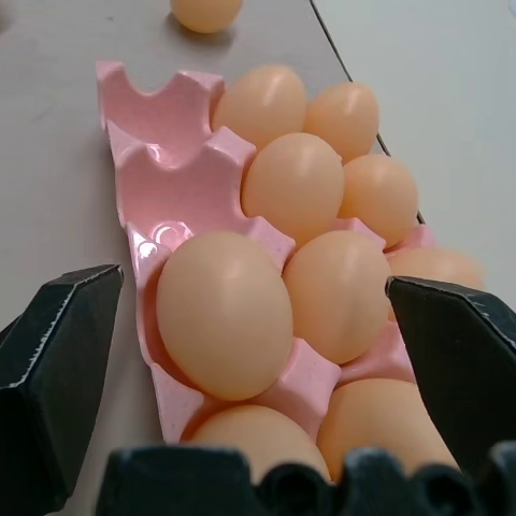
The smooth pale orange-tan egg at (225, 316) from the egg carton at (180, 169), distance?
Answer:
Roughly 7.2 cm in a straight line.
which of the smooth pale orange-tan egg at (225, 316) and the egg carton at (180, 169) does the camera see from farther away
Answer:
Probably the egg carton.
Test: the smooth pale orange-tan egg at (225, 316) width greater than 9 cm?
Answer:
no
